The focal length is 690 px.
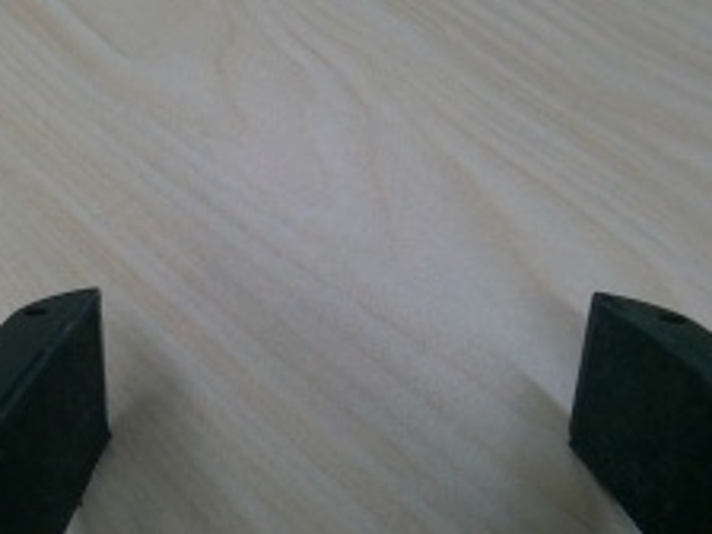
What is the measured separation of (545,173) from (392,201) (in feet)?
0.099

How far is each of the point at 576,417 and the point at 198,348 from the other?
0.059 m

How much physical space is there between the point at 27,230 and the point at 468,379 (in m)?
0.080

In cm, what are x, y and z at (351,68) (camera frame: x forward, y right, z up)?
(14.5, -0.1, 4.1)

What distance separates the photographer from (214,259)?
0.387ft

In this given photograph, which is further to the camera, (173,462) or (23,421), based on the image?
(173,462)

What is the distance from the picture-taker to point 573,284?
0.123 m

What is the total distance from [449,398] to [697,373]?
4.1 cm

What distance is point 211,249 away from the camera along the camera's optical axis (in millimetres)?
119

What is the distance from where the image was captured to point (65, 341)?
7.3 cm

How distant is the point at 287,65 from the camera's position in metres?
0.144

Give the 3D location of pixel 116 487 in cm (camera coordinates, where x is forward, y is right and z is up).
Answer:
(9.6, -3.5, -3.2)

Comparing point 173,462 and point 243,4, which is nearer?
point 173,462

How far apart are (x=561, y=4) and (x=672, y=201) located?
55 mm

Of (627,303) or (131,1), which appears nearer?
(627,303)

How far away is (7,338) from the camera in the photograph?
0.232 ft

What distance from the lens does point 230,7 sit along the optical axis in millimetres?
152

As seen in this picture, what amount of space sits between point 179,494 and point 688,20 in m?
0.146

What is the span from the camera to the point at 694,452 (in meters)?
0.075

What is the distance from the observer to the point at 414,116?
0.140 metres

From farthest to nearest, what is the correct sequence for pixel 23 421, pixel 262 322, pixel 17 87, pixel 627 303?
1. pixel 17 87
2. pixel 262 322
3. pixel 627 303
4. pixel 23 421

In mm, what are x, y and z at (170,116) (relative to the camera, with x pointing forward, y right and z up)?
(134, -37, 30)

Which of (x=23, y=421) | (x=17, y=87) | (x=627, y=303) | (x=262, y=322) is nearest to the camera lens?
(x=23, y=421)
